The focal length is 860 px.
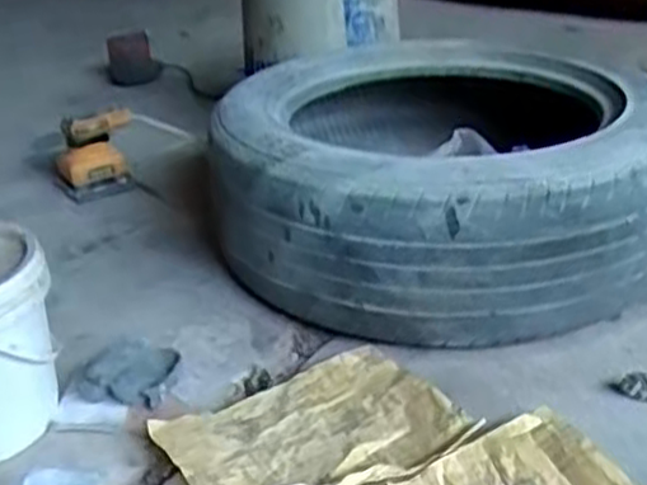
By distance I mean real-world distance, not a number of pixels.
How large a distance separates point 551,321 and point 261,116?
408 mm

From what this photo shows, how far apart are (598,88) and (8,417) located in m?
0.872

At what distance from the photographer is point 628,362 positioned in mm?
882

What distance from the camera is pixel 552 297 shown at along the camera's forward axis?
2.949ft

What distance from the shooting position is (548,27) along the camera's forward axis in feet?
5.782

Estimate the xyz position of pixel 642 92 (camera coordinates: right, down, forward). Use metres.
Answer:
(0.366, -0.173, 1.012)

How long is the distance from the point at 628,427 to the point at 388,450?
0.231 metres

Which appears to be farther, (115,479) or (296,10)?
(296,10)

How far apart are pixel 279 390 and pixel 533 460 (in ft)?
0.851

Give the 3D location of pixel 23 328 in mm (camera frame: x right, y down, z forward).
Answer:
(-273, 78, 765)

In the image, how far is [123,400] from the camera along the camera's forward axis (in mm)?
852

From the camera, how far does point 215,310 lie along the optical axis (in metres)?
1.027

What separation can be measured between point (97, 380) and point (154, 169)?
549mm

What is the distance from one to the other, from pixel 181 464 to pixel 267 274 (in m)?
0.287

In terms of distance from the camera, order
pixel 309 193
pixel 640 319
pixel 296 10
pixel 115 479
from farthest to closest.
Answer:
pixel 296 10
pixel 640 319
pixel 309 193
pixel 115 479

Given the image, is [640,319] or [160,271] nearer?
[640,319]

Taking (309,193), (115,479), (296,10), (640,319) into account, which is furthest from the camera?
(296,10)

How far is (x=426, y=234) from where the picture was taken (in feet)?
2.790

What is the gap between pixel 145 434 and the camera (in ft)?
2.669

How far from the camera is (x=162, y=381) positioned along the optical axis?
2.853 ft

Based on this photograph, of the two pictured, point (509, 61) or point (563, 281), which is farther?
point (509, 61)

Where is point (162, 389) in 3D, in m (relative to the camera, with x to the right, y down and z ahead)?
(-0.165, 0.150, 0.865)

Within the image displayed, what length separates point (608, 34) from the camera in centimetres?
179.7
